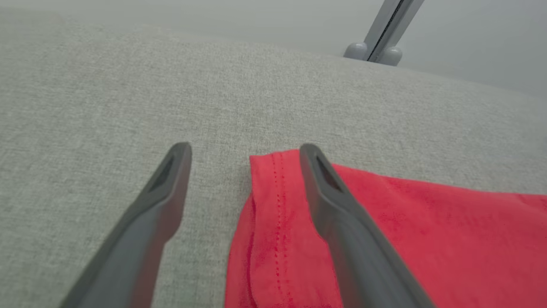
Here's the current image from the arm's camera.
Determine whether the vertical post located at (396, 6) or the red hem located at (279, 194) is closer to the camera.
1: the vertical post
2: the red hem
2
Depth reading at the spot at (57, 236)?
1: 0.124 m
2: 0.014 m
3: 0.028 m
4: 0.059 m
1
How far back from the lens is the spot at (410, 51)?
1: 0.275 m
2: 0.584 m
2
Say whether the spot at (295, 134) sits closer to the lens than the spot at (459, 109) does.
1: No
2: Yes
2
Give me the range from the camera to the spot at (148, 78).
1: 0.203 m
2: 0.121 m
1
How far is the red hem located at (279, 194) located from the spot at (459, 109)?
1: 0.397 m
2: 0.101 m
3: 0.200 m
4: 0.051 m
3
